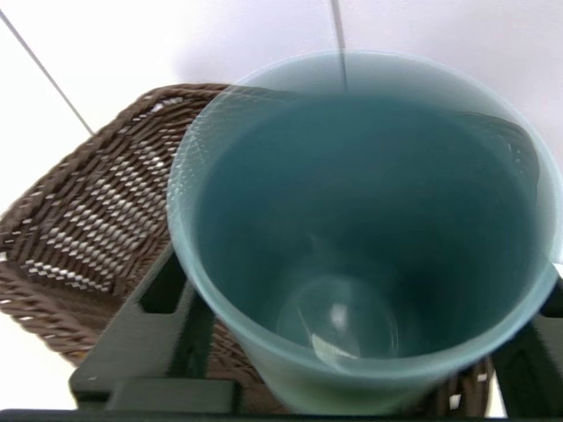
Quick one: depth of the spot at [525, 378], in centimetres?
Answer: approximately 7.0 cm
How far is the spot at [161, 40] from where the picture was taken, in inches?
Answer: approximately 12.2 in
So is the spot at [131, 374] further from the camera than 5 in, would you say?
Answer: nope
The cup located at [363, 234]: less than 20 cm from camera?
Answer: yep
